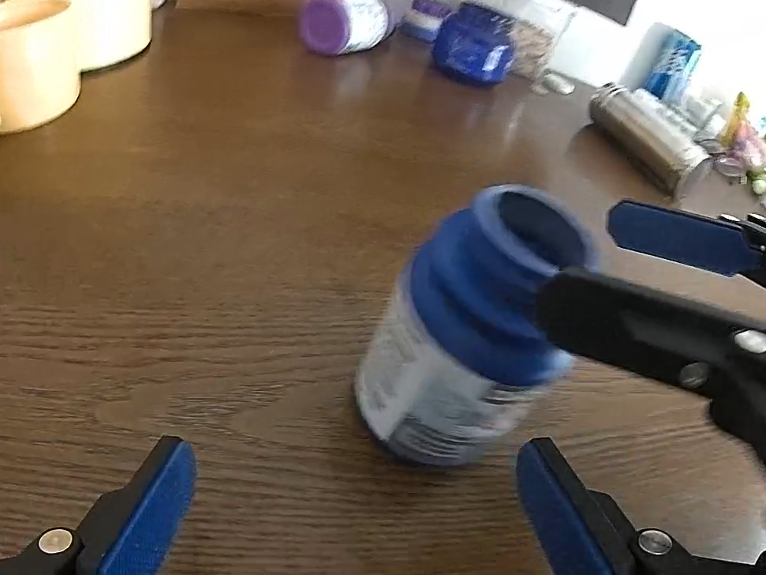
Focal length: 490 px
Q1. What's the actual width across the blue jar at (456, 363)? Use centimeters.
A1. It measures about 5.4cm.

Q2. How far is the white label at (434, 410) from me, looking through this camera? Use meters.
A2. Estimated at 0.147m.

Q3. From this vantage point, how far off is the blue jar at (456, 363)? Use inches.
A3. Close to 5.2in.

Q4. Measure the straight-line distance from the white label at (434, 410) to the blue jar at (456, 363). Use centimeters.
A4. They're about 2.3cm apart.

